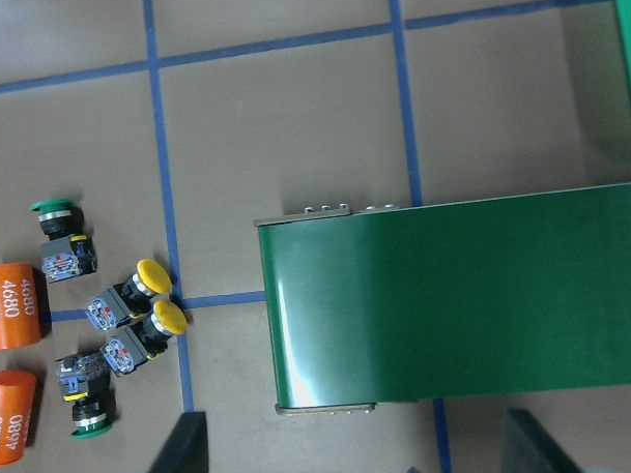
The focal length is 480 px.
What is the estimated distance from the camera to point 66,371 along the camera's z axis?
17.78 inches

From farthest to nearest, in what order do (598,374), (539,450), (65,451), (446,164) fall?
(65,451) > (446,164) > (598,374) > (539,450)

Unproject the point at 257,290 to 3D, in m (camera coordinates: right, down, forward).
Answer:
(-0.056, 0.052, 0.462)

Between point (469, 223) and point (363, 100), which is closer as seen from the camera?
point (469, 223)

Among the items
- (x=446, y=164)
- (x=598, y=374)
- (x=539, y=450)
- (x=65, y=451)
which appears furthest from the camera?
(x=65, y=451)

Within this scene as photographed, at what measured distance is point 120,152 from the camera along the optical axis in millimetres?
480

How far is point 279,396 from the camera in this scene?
1.285ft

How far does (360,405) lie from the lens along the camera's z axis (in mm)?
379

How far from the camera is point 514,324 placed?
1.188 ft

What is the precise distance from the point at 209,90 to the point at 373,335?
28.2 cm

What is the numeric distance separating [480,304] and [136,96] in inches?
14.82

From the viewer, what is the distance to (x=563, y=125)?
0.427 m

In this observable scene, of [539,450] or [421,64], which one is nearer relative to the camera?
[539,450]

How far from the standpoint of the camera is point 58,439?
1.602 feet

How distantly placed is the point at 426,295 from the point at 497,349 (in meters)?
0.067

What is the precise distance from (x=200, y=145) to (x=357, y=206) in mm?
165

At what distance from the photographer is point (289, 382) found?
1.264ft

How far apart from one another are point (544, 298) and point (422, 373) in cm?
10.8

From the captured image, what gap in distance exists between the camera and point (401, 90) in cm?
44.5

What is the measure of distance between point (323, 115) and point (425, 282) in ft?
0.619

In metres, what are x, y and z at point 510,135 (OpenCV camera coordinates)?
(0.177, -0.092, 0.433)

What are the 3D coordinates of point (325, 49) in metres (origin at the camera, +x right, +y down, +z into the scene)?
(0.010, -0.178, 0.455)

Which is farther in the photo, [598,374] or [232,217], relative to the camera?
[232,217]
